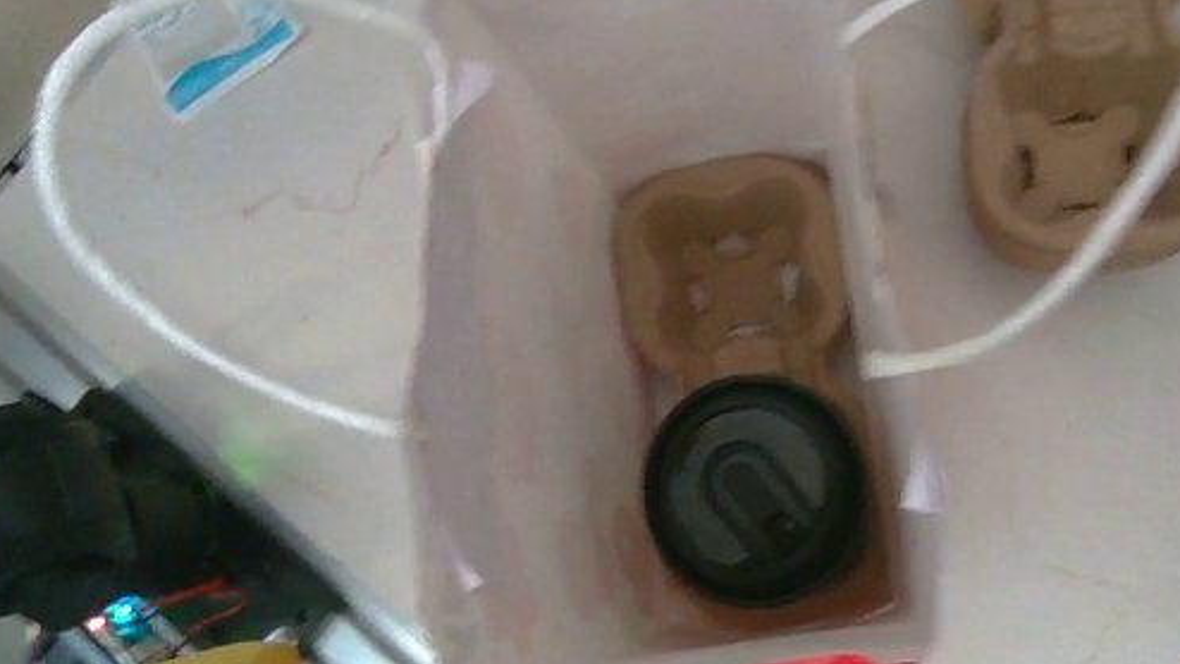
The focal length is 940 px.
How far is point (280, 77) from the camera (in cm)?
55.6
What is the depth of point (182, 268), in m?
0.542
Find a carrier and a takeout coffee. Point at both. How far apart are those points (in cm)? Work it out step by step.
Carrier: pixel (734, 263), depth: about 48.6 cm
Takeout coffee: pixel (756, 495), depth: about 34.9 cm
Offset across the image: about 10.0 cm
Depth offset = 48.6 - 34.9 = 13.7 cm
Distance = sqrt(offset across the image^2 + depth offset^2) = sqrt(10.0^2 + 13.7^2) = 17.0 cm
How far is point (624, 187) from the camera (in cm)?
45.7
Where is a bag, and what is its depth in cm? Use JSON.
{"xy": [545, 142], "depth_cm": 36.8}
